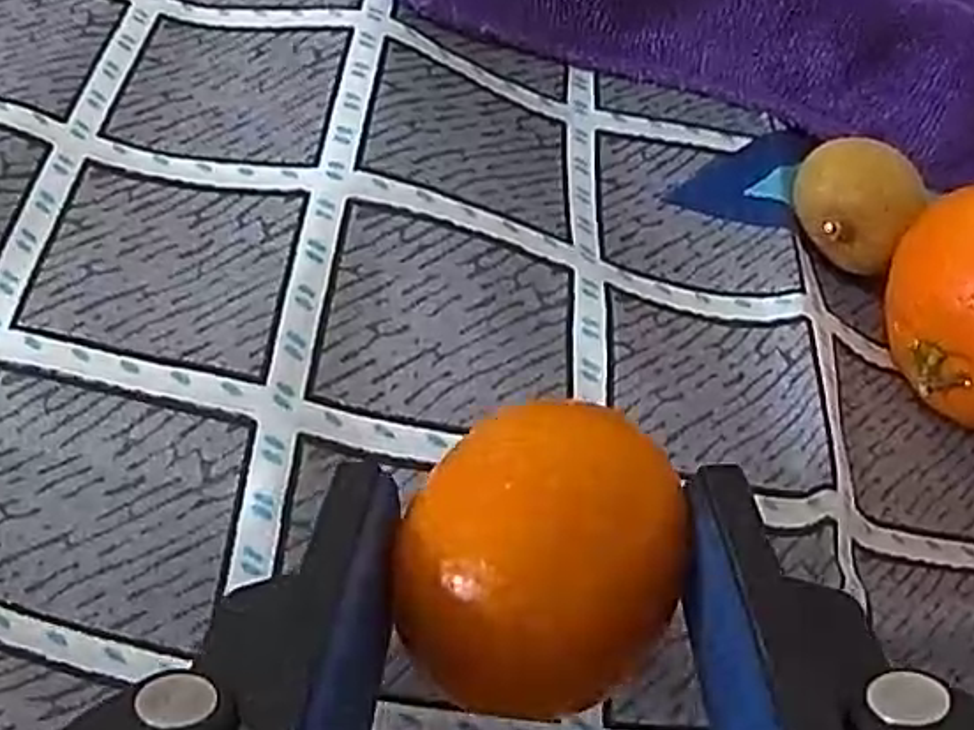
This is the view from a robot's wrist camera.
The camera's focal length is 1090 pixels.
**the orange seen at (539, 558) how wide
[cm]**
3.3 centimeters

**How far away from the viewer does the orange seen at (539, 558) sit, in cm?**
9.8 centimeters

